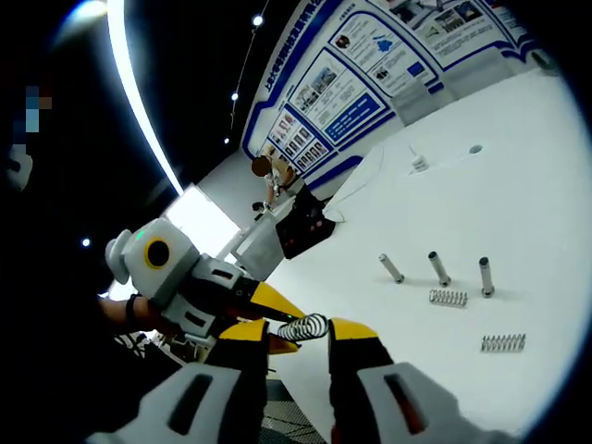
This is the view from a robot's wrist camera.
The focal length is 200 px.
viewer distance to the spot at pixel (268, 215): 151 centimeters
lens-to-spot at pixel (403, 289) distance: 24 centimeters
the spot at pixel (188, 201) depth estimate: 406 centimeters
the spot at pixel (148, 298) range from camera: 12 centimeters
